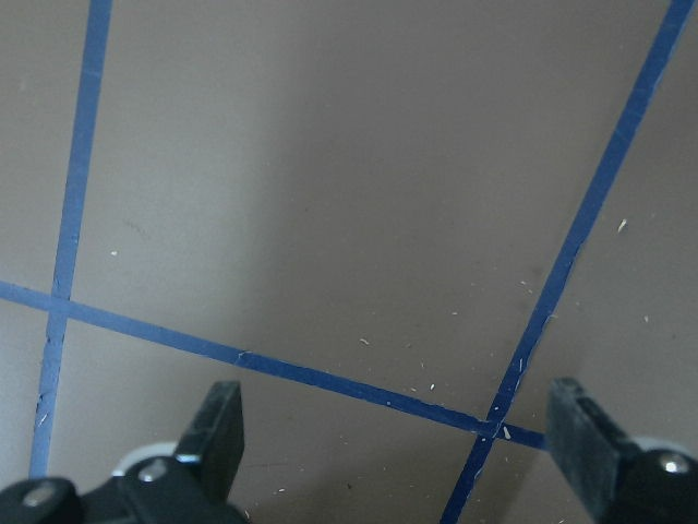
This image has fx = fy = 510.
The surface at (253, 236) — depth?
Around 0.252 m.
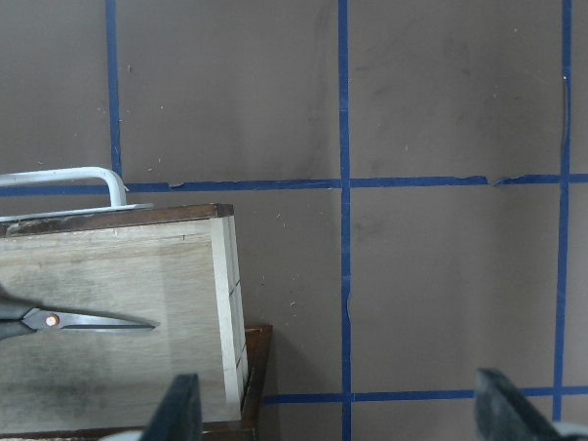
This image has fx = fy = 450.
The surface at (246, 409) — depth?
Around 0.355 m.
